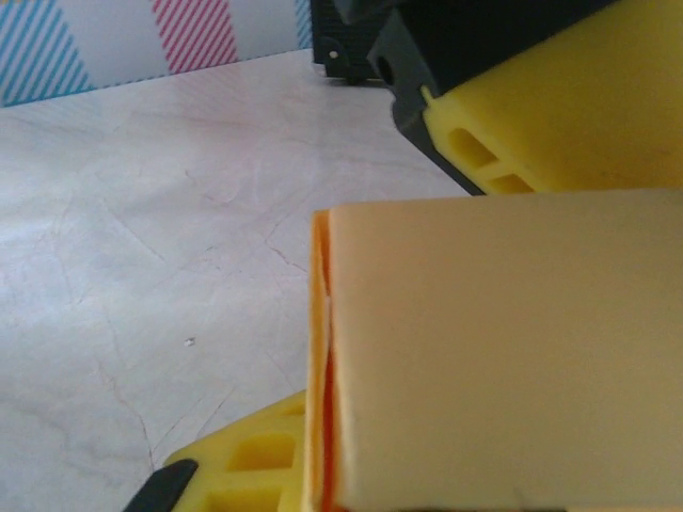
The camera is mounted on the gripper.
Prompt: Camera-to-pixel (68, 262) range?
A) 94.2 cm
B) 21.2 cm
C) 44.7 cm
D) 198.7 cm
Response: B)

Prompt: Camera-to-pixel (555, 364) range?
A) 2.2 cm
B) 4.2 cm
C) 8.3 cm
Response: B)

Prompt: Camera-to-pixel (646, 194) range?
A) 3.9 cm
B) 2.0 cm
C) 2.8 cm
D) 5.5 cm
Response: D)

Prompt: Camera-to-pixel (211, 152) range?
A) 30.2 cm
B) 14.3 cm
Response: A)

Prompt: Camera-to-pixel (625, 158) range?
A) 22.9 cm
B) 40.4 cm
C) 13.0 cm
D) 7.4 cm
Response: D)

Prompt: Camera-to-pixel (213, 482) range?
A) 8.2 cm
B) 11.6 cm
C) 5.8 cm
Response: C)

